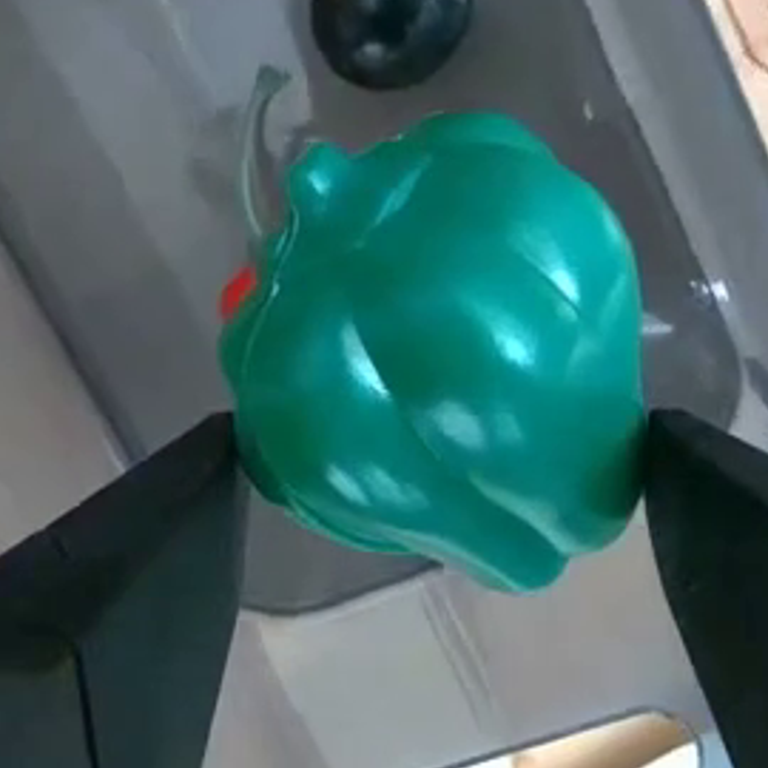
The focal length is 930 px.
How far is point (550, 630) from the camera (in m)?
0.191
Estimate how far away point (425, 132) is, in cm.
10.6
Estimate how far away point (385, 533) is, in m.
0.093
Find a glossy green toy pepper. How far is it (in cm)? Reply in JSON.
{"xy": [430, 328], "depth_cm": 8.8}
